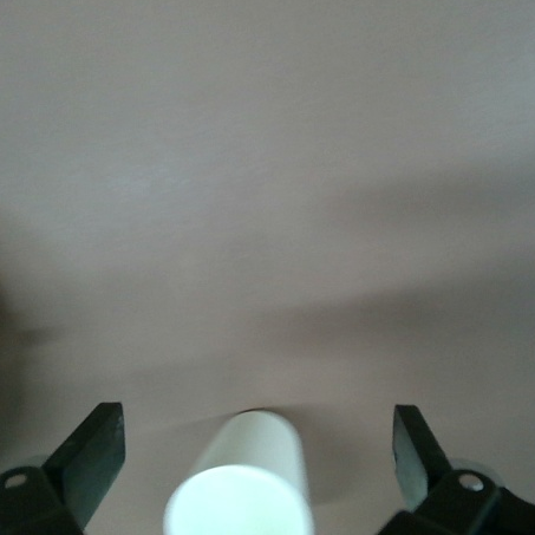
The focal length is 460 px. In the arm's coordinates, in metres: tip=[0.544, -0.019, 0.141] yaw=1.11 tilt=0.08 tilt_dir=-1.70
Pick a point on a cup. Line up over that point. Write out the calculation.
Cup: at (245, 488)
Going straight down, the gripper lands at: (288, 324)
Offset right in the picture: about -0.018 m
Offset up in the picture: about -0.067 m
Picture right, in the arm's axes = (cos(yaw), sin(yaw)) = (cos(1.11), sin(1.11)) = (0.445, 0.896)
Picture up, in the arm's axes = (-sin(yaw), cos(yaw)) = (-0.896, 0.445)
Move = offset right * picture right + offset up * picture up = -0.018 * (0.445, 0.896) + (-0.067) * (-0.896, 0.445) = (0.052, -0.046) m
Goal = tip + move = (0.544, -0.019) + (0.052, -0.046) = (0.596, -0.065) m
Length of the move = sqrt(0.052^2 + (-0.046)^2) = 0.069 m
Lined up to begin with (within 0.02 m)? 0.069 >= 0.02, so no
